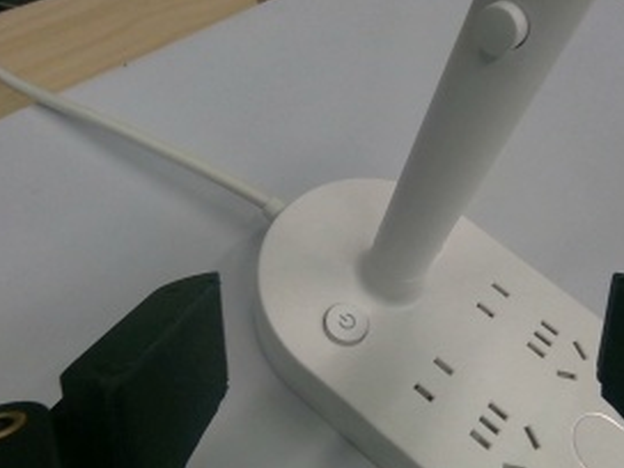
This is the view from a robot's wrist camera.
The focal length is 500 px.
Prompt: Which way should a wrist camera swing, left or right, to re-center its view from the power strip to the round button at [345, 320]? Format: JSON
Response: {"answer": "left"}

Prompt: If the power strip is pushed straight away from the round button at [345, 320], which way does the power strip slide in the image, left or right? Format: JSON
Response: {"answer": "right"}

